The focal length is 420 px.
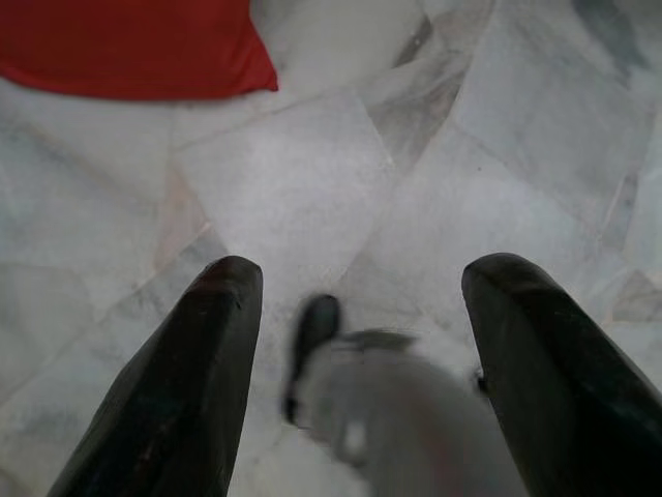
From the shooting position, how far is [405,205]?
0.646 metres

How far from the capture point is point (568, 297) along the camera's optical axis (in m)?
0.075

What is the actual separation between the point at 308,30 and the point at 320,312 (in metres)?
0.423

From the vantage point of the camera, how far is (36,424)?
591 millimetres

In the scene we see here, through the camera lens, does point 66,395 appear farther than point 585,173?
No

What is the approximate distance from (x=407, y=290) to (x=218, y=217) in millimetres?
303

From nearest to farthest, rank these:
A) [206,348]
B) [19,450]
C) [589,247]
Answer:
1. [206,348]
2. [19,450]
3. [589,247]

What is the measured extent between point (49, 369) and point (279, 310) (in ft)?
1.100

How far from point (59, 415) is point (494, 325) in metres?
0.695

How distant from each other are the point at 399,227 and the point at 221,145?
293mm

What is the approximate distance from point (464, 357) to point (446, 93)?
16.36 inches

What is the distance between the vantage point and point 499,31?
26.33 inches

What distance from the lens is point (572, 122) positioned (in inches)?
26.82

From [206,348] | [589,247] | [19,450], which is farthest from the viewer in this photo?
[589,247]

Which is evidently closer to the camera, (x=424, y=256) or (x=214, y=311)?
(x=214, y=311)

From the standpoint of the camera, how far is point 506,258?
0.305ft

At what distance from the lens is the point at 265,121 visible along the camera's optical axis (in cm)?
62.2

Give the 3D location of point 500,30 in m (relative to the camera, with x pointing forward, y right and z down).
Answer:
(0.669, 0.270, -0.356)

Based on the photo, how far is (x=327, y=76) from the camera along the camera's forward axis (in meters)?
0.632

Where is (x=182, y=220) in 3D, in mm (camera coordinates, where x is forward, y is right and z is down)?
(611, -220, -45)

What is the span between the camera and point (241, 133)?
0.618 meters

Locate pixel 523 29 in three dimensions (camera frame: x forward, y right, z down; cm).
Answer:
(67.4, 31.1, -36.1)

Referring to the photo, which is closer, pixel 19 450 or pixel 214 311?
pixel 214 311
